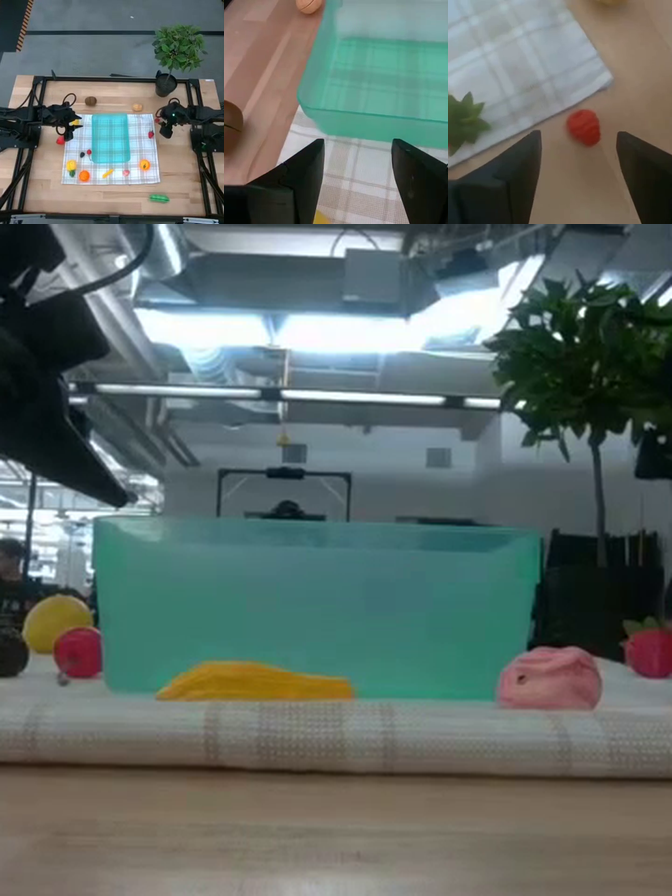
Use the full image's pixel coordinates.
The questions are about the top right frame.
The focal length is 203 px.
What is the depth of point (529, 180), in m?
0.08
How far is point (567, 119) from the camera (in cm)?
15.2
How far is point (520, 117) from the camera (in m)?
0.15
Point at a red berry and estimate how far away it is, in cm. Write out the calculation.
Location: (583, 127)
Edges: (583, 109), (583, 144)
Apparent size = 144 - 109 = 35 px
True size: about 2.6 cm
Distance from the camera = focal length * true size / apparent size = 203 * 2.6 / 35 = 15.1 cm
